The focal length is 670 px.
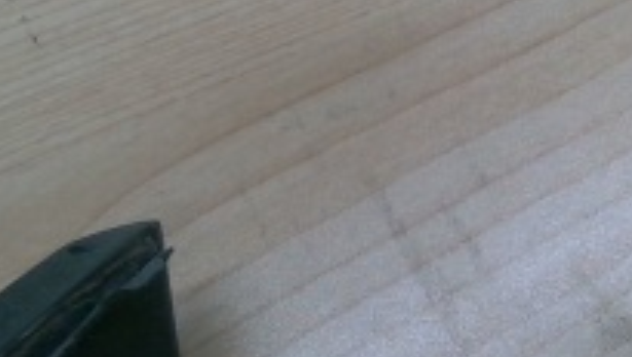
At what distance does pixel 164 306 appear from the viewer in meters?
0.085

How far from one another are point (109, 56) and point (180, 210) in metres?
0.036

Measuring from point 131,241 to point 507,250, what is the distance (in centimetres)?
5.4

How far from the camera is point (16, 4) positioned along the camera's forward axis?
141 mm

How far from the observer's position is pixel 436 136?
11.3 cm

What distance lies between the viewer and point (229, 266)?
107 millimetres

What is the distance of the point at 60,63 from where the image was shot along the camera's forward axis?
0.434 feet

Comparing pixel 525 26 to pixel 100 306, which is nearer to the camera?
pixel 100 306

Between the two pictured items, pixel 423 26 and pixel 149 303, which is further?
pixel 423 26

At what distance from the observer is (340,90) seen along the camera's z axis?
0.394 feet

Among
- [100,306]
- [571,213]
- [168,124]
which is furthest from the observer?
[168,124]

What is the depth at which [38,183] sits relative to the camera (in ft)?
0.396

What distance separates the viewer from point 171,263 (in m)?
0.109

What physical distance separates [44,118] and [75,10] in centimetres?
2.5

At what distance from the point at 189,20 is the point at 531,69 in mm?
65

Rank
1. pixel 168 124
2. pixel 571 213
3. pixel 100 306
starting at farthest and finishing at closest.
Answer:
pixel 168 124
pixel 571 213
pixel 100 306

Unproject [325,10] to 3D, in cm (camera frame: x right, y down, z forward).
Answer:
(0.2, -3.2, 13.0)

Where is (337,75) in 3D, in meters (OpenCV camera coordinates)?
(0.004, -0.018, 0.122)

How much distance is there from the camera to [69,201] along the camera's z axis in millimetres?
118

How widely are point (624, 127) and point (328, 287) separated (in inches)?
2.23

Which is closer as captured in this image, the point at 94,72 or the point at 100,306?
the point at 100,306

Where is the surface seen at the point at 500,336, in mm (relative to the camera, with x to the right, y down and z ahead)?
(27, 23, 95)

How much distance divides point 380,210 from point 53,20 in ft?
0.247
